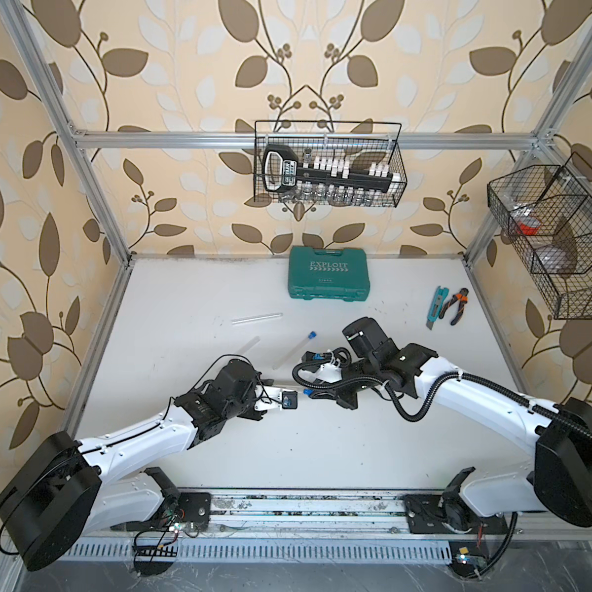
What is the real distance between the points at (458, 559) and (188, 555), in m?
0.530
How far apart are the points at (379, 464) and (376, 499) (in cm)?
7.1
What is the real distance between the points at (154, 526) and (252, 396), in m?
0.295
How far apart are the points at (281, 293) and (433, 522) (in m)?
0.676
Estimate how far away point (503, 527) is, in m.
0.736
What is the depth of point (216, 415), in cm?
64.5
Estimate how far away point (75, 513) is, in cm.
41.3
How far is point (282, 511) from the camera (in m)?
0.768
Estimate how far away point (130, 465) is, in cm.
49.7
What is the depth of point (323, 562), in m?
0.703
